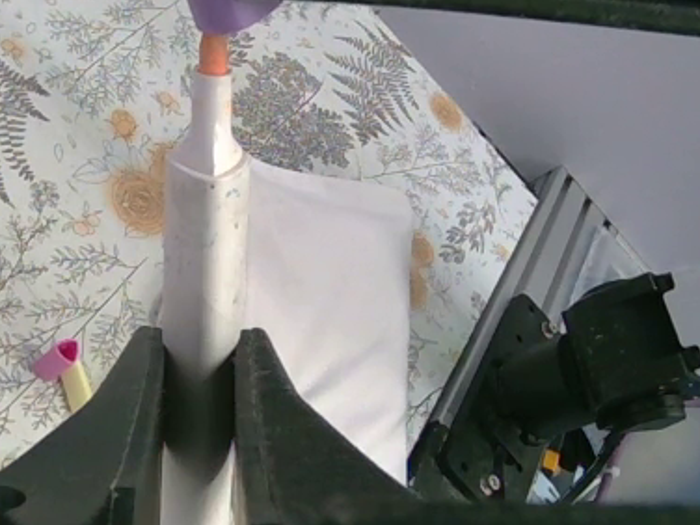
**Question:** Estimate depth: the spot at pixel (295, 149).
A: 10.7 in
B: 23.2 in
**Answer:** B

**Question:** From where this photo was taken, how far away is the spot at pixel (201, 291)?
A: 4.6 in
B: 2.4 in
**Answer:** A

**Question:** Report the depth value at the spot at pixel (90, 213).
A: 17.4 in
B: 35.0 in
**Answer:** A

